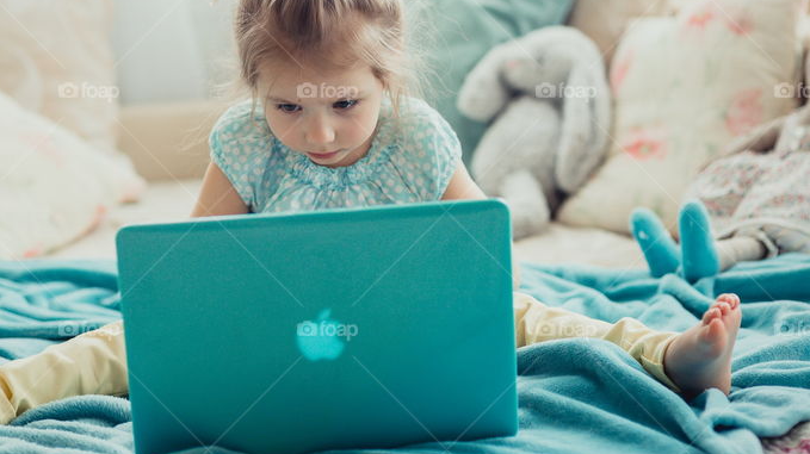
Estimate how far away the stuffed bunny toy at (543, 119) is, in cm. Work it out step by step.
Edges: (535, 29), (535, 235)
Physical size ≈ 37.1 cm
Size in pixels = 235 - 29 = 206 px
Focal length ≈ 1130 px
Distance from the camera = focal length · physical size / size in pixels = 1130 · 37.1 / 206 = 203.5 cm
